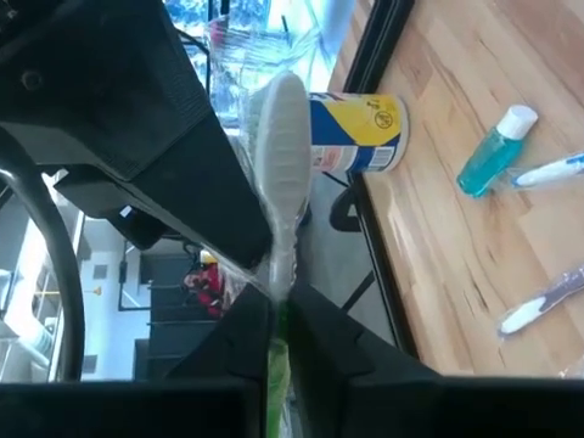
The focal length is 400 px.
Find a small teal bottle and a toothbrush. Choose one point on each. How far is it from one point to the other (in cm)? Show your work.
Small teal bottle: pixel (498, 151), depth ≈ 34.2 cm
Toothbrush: pixel (573, 281), depth ≈ 28.9 cm
Gap in the image plane ≈ 10.8 cm
Depth gap = 34.2 - 28.9 = 5.3 cm
Straight-line distance = √(gap in the image plane² + depth gap²) = √(10.8² + 5.3²) = 12.0 cm
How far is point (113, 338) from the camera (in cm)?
425.2
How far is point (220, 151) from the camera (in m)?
0.098
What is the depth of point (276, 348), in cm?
9.5
